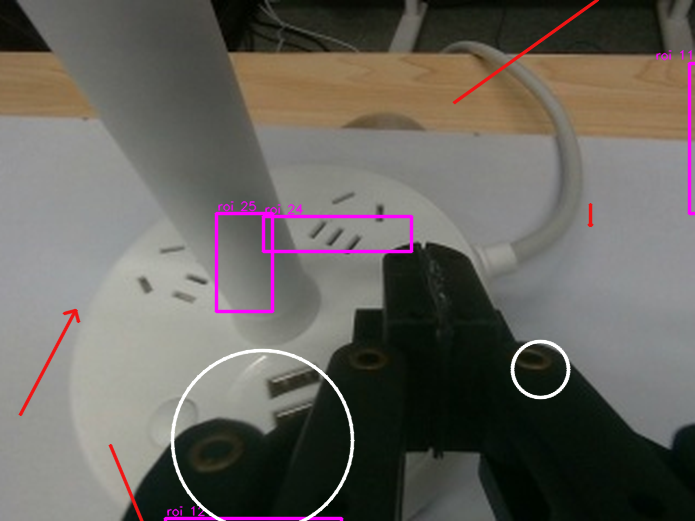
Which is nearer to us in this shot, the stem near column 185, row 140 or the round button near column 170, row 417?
The stem
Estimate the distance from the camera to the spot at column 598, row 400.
2.4 inches
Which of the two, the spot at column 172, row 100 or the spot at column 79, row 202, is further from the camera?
The spot at column 79, row 202
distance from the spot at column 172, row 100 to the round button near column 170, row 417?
3.1 inches
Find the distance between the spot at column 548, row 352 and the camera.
2.8 inches
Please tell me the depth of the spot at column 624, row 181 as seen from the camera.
7.0 inches
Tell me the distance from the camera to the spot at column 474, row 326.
2.9 inches
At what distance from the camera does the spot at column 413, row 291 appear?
3.3 inches
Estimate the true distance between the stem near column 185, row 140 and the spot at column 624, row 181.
6.7 inches
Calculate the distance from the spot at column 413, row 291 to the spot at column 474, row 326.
0.5 inches
